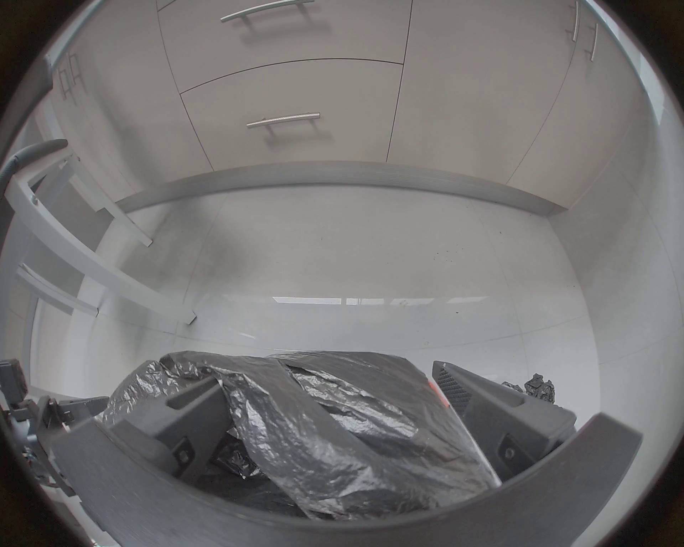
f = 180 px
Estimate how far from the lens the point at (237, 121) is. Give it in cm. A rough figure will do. About 30 cm
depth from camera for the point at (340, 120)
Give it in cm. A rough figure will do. About 31 cm
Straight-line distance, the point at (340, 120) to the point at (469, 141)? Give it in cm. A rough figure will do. About 30 cm
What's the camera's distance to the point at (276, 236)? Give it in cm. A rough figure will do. About 43 cm
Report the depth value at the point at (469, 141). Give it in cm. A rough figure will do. About 31 cm
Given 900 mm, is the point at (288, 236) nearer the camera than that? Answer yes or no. Yes
